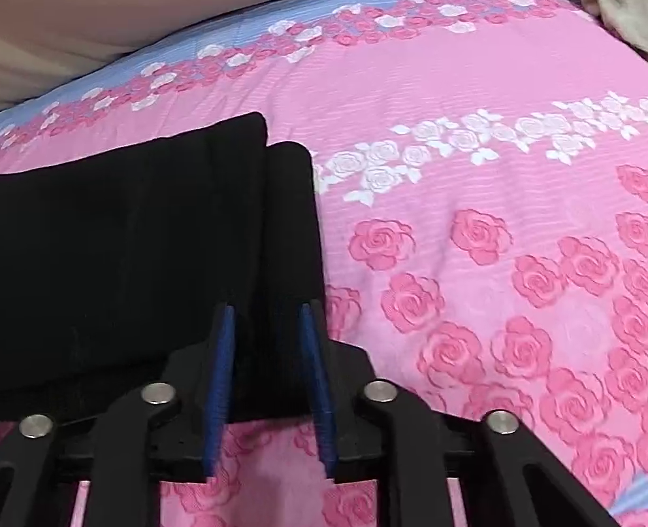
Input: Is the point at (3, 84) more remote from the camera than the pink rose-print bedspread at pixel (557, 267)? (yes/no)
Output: Yes
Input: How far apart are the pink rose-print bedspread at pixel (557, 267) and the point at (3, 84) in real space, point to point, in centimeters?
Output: Just about 82.9 centimeters.
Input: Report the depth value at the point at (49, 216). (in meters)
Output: 0.214 meters.
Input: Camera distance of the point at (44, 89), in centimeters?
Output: Around 54.4 centimeters.
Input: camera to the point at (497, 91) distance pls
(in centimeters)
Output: 30.0 centimeters from the camera.
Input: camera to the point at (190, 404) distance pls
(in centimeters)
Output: Somewhere near 7.8 centimeters.
